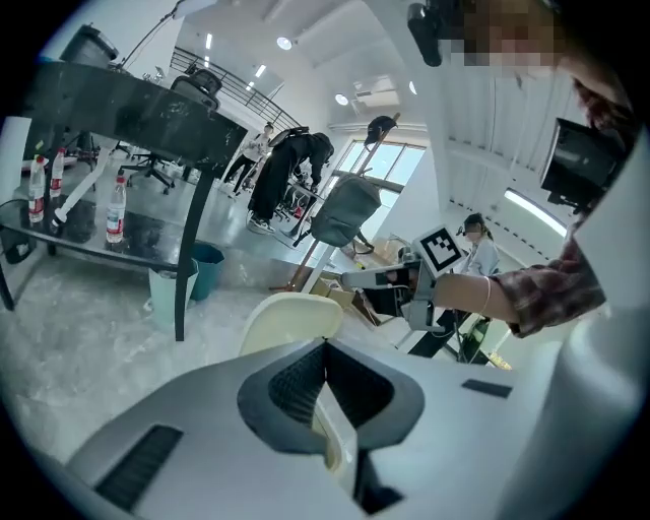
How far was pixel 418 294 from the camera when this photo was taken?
0.655 ft

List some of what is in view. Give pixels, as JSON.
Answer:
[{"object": "cream lid", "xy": [293, 320]}]

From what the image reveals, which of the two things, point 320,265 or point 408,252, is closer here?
point 408,252

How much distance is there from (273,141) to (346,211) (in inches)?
55.73

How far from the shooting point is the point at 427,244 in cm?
19.7

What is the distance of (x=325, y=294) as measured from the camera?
4.510ft

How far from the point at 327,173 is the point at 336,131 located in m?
2.231

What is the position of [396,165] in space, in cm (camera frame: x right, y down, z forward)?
(246.4, -326.7, 444.1)

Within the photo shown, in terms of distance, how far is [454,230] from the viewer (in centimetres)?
291.6

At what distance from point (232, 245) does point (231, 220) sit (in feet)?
2.113

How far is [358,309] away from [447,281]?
198.3cm

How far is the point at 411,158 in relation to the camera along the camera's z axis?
13.410ft

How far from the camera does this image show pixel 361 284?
9.26 inches

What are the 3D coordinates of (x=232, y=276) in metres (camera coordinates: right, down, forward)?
(-0.687, 0.121, 1.038)

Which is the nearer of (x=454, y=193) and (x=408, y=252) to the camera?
(x=408, y=252)

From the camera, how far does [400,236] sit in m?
3.772

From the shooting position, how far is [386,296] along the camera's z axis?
0.242 metres

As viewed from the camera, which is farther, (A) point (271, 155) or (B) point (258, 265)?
(A) point (271, 155)
